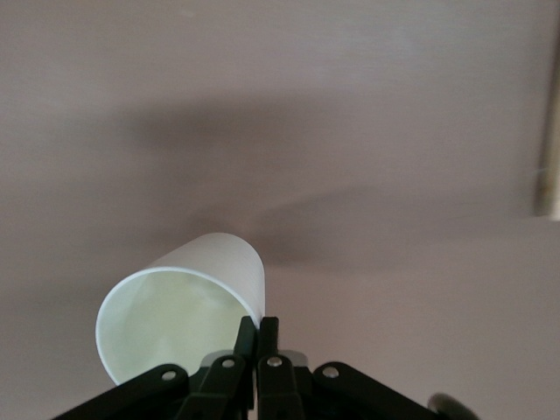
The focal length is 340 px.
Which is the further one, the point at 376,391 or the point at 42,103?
the point at 42,103

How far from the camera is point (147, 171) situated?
0.249 meters

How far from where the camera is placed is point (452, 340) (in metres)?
0.296

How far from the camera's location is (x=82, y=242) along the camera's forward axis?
0.894 feet

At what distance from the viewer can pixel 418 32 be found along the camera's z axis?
21.1 cm

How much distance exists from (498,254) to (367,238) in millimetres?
104

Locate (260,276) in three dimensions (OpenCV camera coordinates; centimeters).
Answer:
(-1.3, 4.0, 20.7)

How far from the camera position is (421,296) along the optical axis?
0.280m

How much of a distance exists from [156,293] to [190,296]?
0.031 meters

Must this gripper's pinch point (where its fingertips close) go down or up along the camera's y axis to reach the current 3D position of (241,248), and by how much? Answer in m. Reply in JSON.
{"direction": "up", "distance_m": 0.037}

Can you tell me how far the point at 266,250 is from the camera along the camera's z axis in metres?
0.269

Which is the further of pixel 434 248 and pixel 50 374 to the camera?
pixel 50 374

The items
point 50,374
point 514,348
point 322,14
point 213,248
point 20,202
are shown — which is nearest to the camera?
point 213,248

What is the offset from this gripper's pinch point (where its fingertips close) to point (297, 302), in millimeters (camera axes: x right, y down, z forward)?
(24, 17, 122)

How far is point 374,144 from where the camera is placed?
0.237 meters

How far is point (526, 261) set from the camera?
10.45 inches

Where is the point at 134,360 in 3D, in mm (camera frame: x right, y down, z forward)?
(-73, 74, 165)

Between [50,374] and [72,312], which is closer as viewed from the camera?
[72,312]

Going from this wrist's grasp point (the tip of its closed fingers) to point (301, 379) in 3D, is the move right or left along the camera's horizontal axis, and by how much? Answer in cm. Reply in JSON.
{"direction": "right", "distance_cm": 1.7}

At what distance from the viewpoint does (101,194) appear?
257mm

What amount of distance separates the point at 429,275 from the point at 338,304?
0.254 ft

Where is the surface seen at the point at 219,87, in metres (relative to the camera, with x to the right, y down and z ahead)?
(-0.042, -0.083, 0.227)

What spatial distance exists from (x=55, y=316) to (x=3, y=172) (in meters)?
0.132

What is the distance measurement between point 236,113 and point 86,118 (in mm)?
107

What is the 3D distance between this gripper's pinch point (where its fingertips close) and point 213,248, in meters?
0.052

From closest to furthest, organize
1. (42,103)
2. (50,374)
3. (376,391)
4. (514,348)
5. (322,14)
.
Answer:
(376,391), (322,14), (42,103), (514,348), (50,374)

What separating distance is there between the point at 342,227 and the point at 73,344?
0.883ft
